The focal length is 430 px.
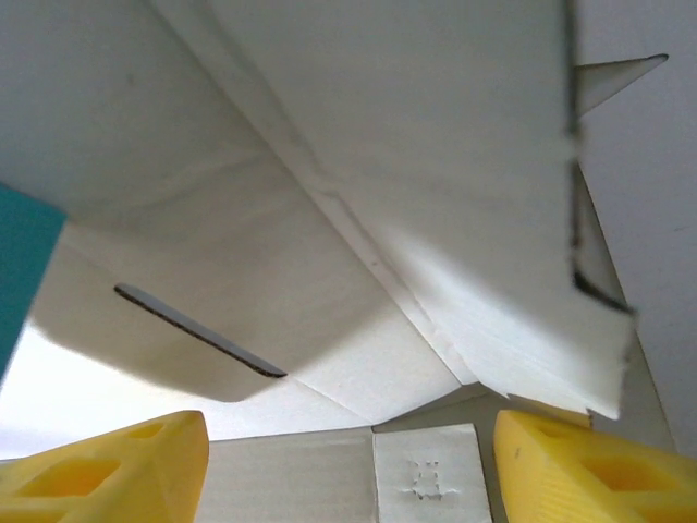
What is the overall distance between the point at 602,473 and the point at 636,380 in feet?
0.12

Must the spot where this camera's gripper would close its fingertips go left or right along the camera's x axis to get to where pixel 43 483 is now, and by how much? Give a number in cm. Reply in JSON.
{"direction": "left", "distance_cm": 4.7}

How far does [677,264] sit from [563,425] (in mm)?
50

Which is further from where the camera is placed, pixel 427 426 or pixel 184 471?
pixel 427 426

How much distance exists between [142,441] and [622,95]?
13.7 cm

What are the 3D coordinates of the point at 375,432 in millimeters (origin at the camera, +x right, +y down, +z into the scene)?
(7, 46, 118)

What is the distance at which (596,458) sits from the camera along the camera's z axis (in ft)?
0.23

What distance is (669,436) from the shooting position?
0.300 feet

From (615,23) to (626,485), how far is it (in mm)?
117

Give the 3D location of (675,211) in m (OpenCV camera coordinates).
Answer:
(0.077, -0.013, 0.100)

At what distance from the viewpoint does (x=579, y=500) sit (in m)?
0.06

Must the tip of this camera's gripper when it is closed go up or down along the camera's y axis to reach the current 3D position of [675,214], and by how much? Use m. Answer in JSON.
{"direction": "up", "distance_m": 0.048}

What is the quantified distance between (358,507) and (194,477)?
0.05m

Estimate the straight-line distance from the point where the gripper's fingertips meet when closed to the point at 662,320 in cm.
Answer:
7.4

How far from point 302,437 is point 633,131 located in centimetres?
12.3

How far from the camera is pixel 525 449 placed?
0.257 ft

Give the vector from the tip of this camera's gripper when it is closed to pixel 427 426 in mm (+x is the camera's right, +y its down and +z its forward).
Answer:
(20, 7, 20)

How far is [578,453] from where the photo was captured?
0.07 meters

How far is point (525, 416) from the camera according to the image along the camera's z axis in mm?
84

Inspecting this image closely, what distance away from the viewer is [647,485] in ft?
0.22

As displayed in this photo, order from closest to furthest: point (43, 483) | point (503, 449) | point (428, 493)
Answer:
point (43, 483) < point (503, 449) < point (428, 493)

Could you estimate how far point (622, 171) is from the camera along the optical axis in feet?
0.35

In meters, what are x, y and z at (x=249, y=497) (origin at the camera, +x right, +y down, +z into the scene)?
(-0.030, 0.070, 0.130)

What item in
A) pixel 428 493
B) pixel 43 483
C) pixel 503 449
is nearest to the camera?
pixel 43 483

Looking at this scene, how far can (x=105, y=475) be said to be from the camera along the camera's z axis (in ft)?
0.23

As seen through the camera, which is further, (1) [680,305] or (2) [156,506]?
(1) [680,305]

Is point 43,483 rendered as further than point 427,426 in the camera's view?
No
